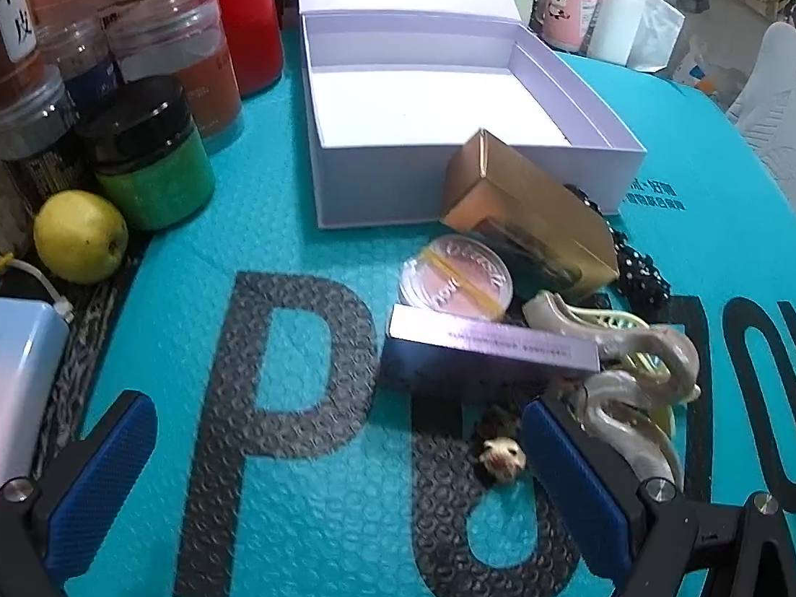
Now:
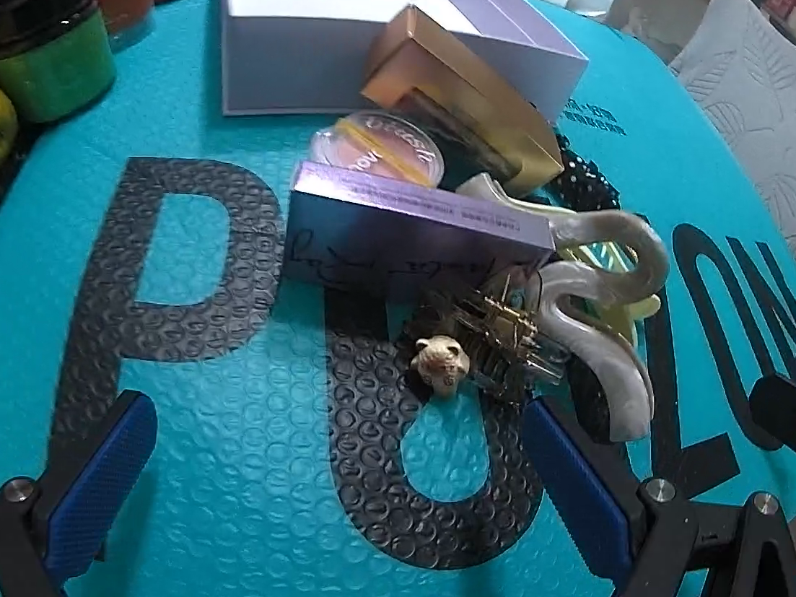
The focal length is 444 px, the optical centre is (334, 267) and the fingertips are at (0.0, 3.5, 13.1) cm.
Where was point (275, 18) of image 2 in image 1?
[361, 148]
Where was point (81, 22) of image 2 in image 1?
[182, 141]
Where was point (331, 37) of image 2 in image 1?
[412, 160]
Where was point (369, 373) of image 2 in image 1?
[445, 466]
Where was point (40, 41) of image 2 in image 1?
[146, 162]
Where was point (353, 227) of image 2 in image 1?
[435, 359]
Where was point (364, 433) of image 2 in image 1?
[439, 514]
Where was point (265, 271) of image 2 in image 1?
[362, 381]
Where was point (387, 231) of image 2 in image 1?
[462, 362]
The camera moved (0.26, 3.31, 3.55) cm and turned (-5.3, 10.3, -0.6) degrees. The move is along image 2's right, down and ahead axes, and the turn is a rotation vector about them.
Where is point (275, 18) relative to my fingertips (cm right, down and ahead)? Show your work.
Same point in image 1: (361, 148)
Lens distortion: too large to triangulate
Estimated depth ≈ 18.2 cm
Right of the camera ≈ -2.7 cm
Down from the camera ≈ -11.6 cm
From the fingertips = (right, down, depth) - fingertips = (-2.7, -11.6, 18.2) - (0.0, 3.5, 13.1) = (-2.7, -15.1, 5.1) cm
Between the fingers? no
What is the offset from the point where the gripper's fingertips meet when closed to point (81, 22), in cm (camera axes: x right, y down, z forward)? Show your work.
Same point in image 1: (182, 141)
Lens distortion: too large to triangulate
Estimated depth ≈ 17.7 cm
Right of the camera ≈ -13.2 cm
Down from the camera ≈ -12.8 cm
From the fingertips = (right, down, depth) - fingertips = (-13.2, -12.8, 17.7) - (0.0, 3.5, 13.1) = (-13.2, -16.3, 4.6) cm
Between the fingers? no
